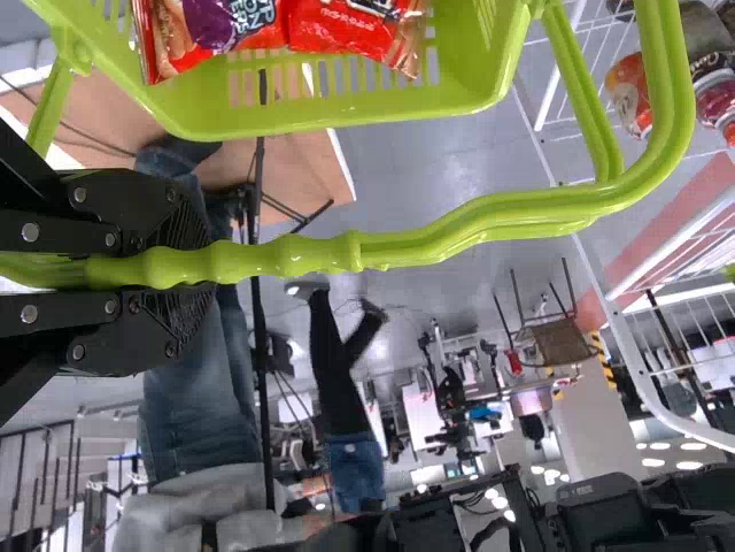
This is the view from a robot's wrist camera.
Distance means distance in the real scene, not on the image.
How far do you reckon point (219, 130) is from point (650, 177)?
29.8 centimetres

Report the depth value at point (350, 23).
31.4 centimetres

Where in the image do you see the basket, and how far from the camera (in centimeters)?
(323, 115), 34.6 centimetres

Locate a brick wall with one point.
There isn't a brick wall in this view.

